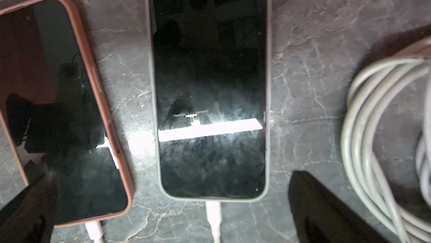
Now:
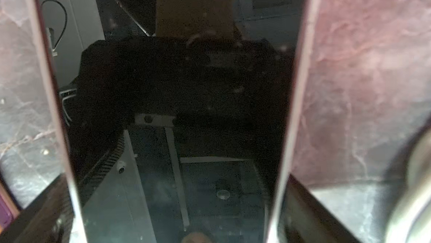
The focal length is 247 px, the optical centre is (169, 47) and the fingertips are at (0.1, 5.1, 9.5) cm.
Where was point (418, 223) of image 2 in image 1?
[353, 132]
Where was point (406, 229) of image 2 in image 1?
[348, 137]
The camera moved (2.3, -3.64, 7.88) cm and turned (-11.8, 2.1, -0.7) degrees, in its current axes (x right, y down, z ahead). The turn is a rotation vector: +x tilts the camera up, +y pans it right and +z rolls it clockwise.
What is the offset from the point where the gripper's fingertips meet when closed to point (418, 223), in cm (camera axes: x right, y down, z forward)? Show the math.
Match in image 1: (353, 132)
Lens distortion: small
Corrected for the turn = (353, 132) rotated by (11.8, -2.1, 0.7) degrees = (330, 79)
Parallax in y = 79 - 223 = -144 px
Pixels from centre = 79 - 47 = 32 px
Depth = (focal length * move down - pixels from centre * move ahead) / parallax = (247 * (-3.64) - 32 * 7.88) / (-144) = (-899.08 - 252.16) / (-144) = -1151.24 / (-144) = 8.0 cm
Right of the camera ~ 8.1 cm
Down from the camera ~ 5.3 cm
Offset = (right, down, depth) - fingertips = (8.1, 5.3, 8.0) - (0.1, 5.1, 9.5) = (8.0, 0.2, -1.5) cm
If I closed now, would that point be between the fingertips? no
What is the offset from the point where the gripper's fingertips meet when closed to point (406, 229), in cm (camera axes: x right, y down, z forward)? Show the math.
Match in image 1: (348, 137)
Lens distortion: small
Corrected for the turn = (348, 137) rotated by (11.8, -2.1, 0.7) degrees = (325, 83)
Parallax in y = 83 - 229 = -146 px
Pixels from centre = 83 - 47 = 36 px
Depth = (focal length * move down - pixels from centre * move ahead) / parallax = (247 * (-3.64) - 36 * 7.88) / (-146) = (-899.08 - 283.68) / (-146) = -1182.76 / (-146) = 8.1 cm
Right of the camera ~ 7.8 cm
Down from the camera ~ 5.6 cm
Offset = (right, down, depth) - fingertips = (7.8, 5.6, 8.1) - (0.1, 5.1, 9.5) = (7.7, 0.5, -1.4) cm
If I closed now, would that point be between the fingertips? no
